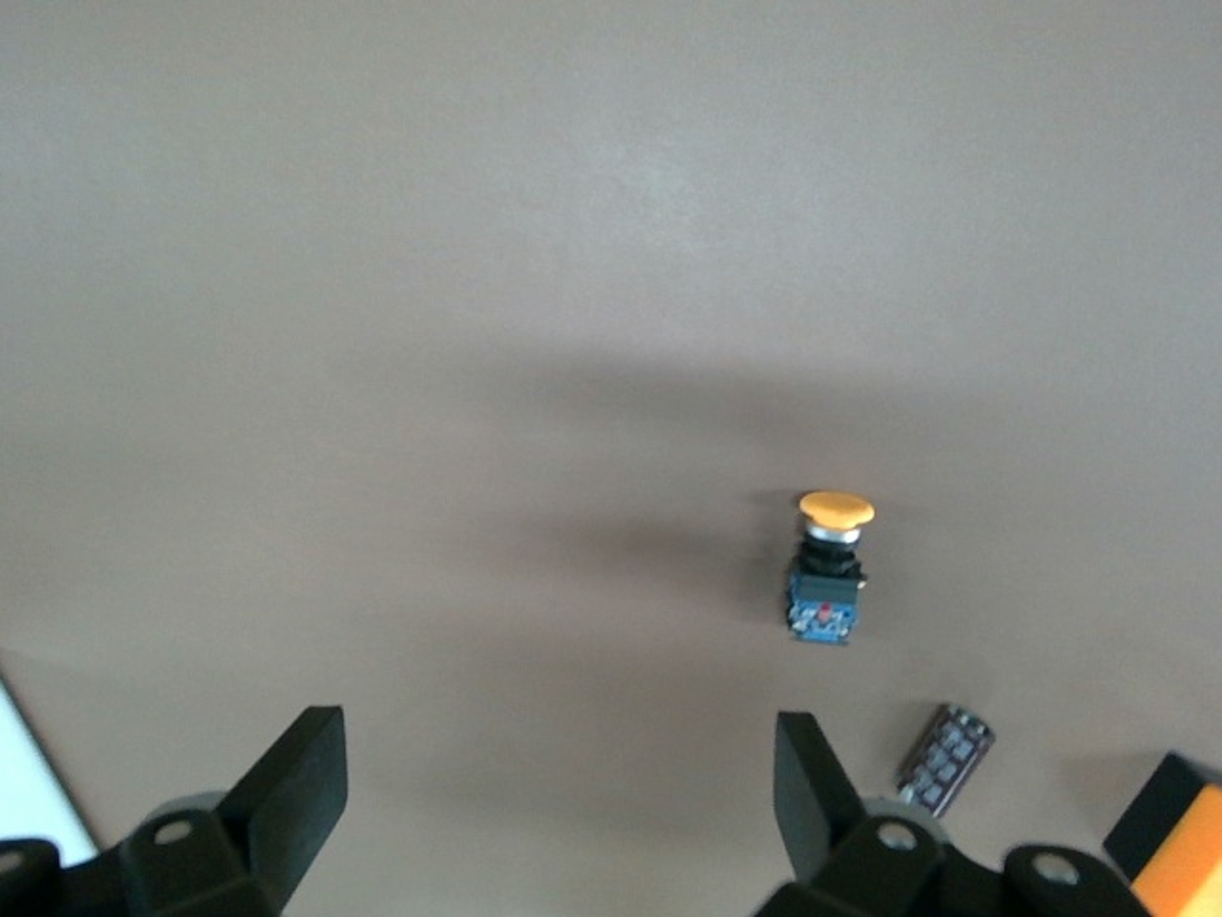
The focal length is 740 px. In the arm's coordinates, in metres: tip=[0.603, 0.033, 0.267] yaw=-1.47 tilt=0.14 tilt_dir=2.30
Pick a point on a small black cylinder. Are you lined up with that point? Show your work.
Small black cylinder: at (946, 753)
Going straight down, the gripper lands at: (645, 473)
Offset right in the image ≈ 0.172 m
Offset up in the image ≈ -0.159 m
Image right, in the arm's axes = (cos(yaw), sin(yaw)) = (cos(-1.47), sin(-1.47)) = (0.101, -0.995)
Image up, in the arm's axes = (-sin(yaw), cos(yaw)) = (0.995, 0.101)
Move = offset right * image right + offset up * image up = 0.172 * (0.101, -0.995) + (-0.159) * (0.995, 0.101) = (-0.141, -0.187) m
New position = tip + move = (0.603, 0.033) + (-0.141, -0.187) = (0.462, -0.154) m
Length of the move = sqrt((-0.141)^2 + (-0.187)^2) = 0.234 m
Lined up (within 0.02 m)? 0.234 >= 0.02, so no
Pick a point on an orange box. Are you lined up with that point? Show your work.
Orange box: at (1184, 843)
Going straight down, the gripper lands at: (645, 473)
Offset right in the image ≈ 0.293 m
Offset up in the image ≈ -0.195 m
Image right, in the arm's axes = (cos(yaw), sin(yaw)) = (cos(-1.47), sin(-1.47)) = (0.101, -0.995)
Image up, in the arm's axes = (-sin(yaw), cos(yaw)) = (0.995, 0.101)
Move = offset right * image right + offset up * image up = 0.293 * (0.101, -0.995) + (-0.195) * (0.995, 0.101) = (-0.164, -0.311) m
New position = tip + move = (0.603, 0.033) + (-0.164, -0.311) = (0.439, -0.278) m
Length of the move = sqrt((-0.164)^2 + (-0.311)^2) = 0.352 m
Lined up (within 0.02 m)? 0.352 >= 0.02, so no
